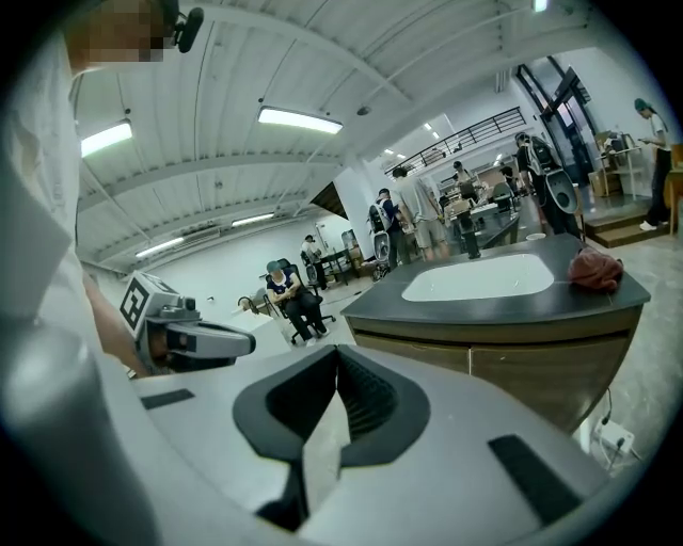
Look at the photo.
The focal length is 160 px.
How far is point column 336, row 139 from me, looking through this camera? No need to be exact.
9 feet.
Taking 7 feet as the threshold, is point column 265, row 238 beyond it from the camera? (Y/N)
Y.
i need the depth for point column 404, row 251
No need to be exact.
8 feet.
Estimate how far from the lens point column 200, row 211 is. No need to be exact.
9 feet.
